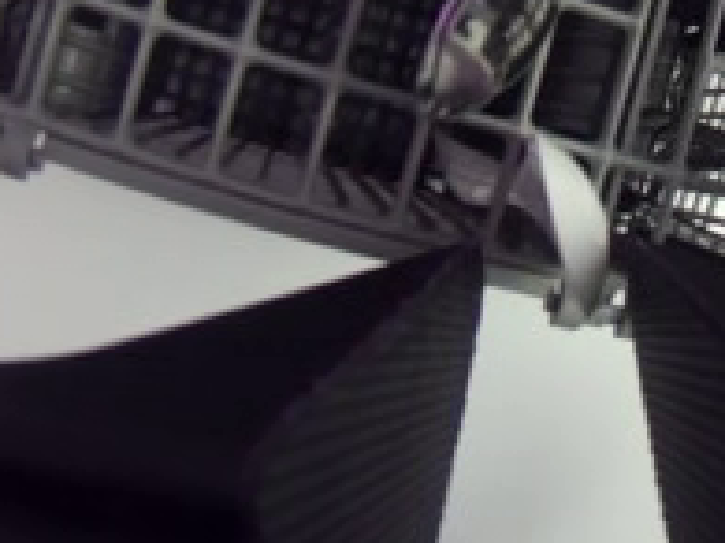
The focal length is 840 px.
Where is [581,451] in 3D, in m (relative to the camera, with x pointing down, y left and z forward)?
(0.061, -0.068, 0.267)

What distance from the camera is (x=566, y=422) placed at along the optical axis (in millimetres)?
265

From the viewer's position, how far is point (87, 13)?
0.400ft

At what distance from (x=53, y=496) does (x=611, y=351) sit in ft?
0.772

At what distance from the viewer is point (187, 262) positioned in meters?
0.245

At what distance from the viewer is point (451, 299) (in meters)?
0.098

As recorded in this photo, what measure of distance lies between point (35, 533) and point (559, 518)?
249 millimetres

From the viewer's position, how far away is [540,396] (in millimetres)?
262

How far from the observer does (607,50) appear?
0.124 metres

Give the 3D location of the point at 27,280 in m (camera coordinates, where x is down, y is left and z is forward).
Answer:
(0.008, 0.101, 0.243)

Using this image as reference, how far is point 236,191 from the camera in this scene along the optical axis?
0.409 ft

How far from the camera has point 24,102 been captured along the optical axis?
119 millimetres

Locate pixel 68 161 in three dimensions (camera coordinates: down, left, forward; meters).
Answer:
(-0.014, 0.045, 0.123)

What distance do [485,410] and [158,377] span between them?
211mm

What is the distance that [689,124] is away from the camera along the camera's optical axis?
0.412 ft
